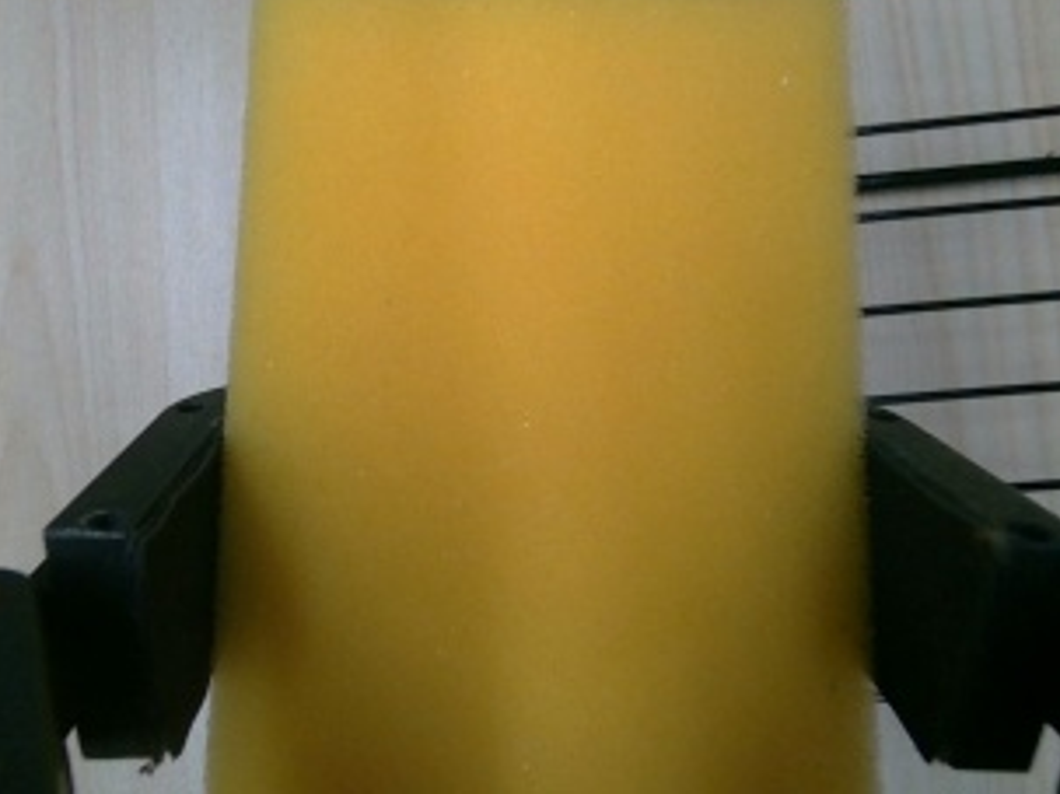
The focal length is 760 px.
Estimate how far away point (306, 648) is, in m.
0.07
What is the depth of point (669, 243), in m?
0.07
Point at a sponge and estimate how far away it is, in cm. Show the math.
Position in the image: (543, 372)
Opposite edges: (232, 376), (855, 376)
Size in pixels = 855 − 232 = 623 px
Real size ≈ 5.9 cm
Depth = focal length × real size ÷ size in pixels = 760 × 5.9 ÷ 623 = 7.2 cm
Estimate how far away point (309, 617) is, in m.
0.07
